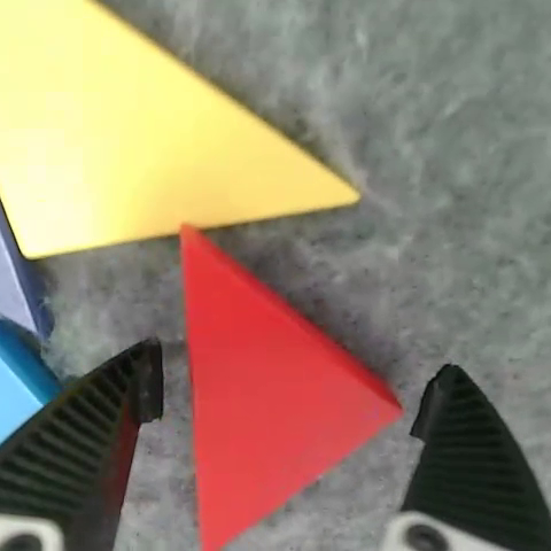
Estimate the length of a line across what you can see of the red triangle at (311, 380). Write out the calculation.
Physical size ≈ 4.8 cm
Edges: (190, 389), (379, 376)
Size in pixels = √((379 - 190)² + (389 - 376)²) = 189 px
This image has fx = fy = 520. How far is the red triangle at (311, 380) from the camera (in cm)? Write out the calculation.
Distance = focal length · physical size / size in pixels = 520 · 4.8 / 189 = 13.2 cm
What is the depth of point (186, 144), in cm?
10.7
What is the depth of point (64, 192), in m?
0.112
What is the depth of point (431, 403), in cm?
10.7
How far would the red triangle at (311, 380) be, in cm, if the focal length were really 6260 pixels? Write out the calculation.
Distance = focal length · physical size / size in pixels = 6260 · 4.8 / 189 = 159.0 cm
